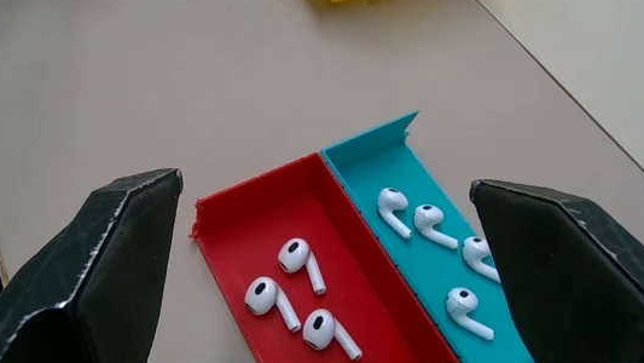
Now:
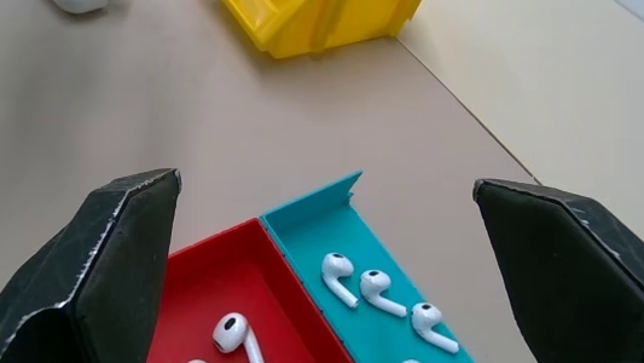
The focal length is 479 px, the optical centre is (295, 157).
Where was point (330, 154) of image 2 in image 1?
[387, 95]
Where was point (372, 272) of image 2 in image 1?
[426, 207]
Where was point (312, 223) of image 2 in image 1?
[368, 160]
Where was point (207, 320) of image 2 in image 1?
[272, 243]
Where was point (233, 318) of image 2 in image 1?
[296, 243]
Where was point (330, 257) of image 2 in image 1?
[386, 191]
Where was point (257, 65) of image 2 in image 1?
[315, 8]
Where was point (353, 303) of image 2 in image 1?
[407, 234]
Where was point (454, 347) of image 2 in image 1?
hidden
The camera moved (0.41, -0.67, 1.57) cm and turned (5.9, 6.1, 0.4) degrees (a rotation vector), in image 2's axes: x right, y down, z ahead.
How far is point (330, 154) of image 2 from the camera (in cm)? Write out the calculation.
Match in image 1: (387, 95)
Lens distortion: small
With the camera's turn undone = (387, 95) rotated by (-5.9, -6.1, -0.4) degrees = (334, 145)
Parallax in y = 145 - 154 = -9 px, too small to triangulate
Depth by eye ~ 31.8 cm
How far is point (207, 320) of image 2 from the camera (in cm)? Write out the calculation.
Match in image 1: (272, 243)
Lens distortion: small
With the camera's turn undone = (272, 243) rotated by (-5.9, -6.1, -0.4) degrees = (220, 297)
Parallax in y = 297 - 320 = -23 px
Pixels from centre = 297 - 157 = 140 px
Depth = (focal length * move down - pixels from centre * move ahead) / parallax = (479 * (-0.67) - 140 * 1.57) / (-23) = (-320.93 - 219.8) / (-23) = -540.73 / (-23) = 23.5 cm
